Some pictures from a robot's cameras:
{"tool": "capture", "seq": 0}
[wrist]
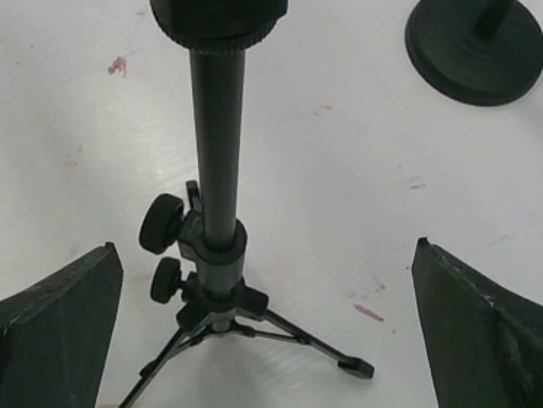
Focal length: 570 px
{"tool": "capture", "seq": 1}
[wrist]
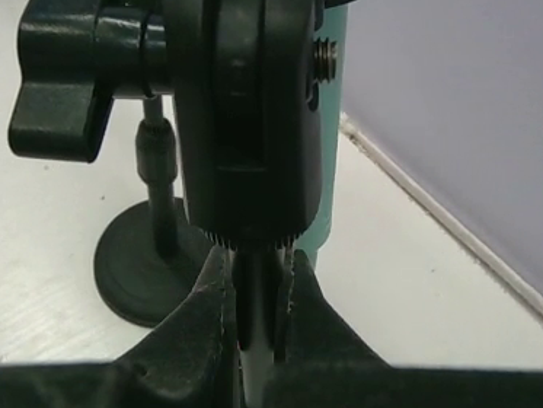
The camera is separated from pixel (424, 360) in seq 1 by 42 centimetres.
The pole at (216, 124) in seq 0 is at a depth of 13 centimetres.
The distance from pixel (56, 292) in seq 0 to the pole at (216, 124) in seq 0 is 5 centimetres.
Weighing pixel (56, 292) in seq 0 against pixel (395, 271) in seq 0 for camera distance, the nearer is pixel (56, 292) in seq 0.
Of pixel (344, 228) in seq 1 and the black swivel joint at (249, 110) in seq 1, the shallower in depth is the black swivel joint at (249, 110) in seq 1.
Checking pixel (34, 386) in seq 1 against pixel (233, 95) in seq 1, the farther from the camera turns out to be pixel (233, 95) in seq 1.
